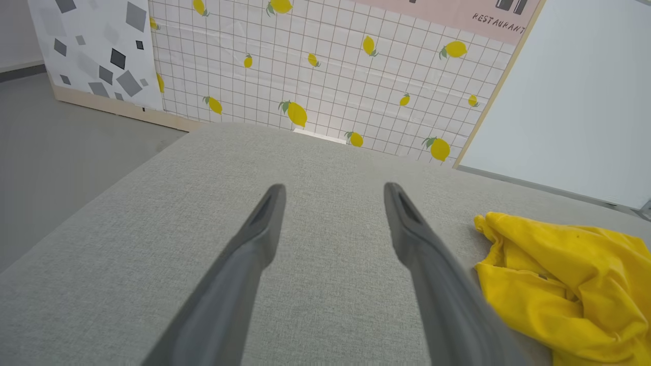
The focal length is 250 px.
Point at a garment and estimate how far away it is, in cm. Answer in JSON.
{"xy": [563, 273], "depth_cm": 21.8}
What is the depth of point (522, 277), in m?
0.233
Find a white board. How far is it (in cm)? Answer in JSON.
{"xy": [563, 136], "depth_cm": 105.2}
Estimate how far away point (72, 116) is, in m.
0.998
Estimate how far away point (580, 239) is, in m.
0.232
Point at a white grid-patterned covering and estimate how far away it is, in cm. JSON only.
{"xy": [349, 92], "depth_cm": 90.2}
